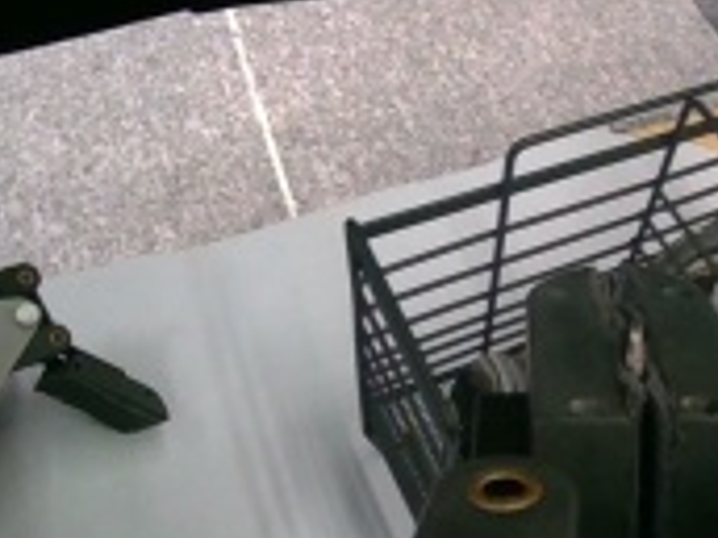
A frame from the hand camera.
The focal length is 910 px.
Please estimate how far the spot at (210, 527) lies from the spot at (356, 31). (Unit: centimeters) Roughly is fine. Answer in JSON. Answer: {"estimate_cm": 124}
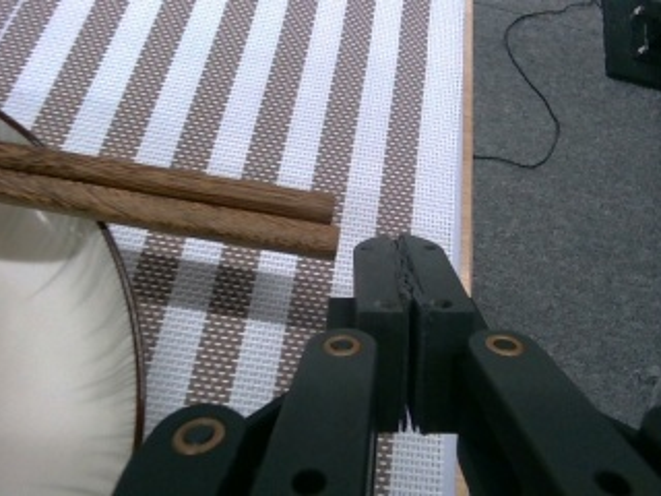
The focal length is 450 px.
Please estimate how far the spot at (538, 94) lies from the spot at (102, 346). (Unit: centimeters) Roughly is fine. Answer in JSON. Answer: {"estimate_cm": 114}
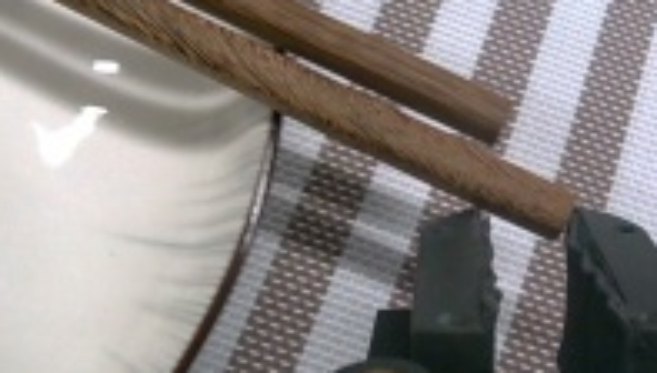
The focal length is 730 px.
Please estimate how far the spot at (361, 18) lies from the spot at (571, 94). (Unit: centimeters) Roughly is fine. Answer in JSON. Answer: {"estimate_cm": 5}
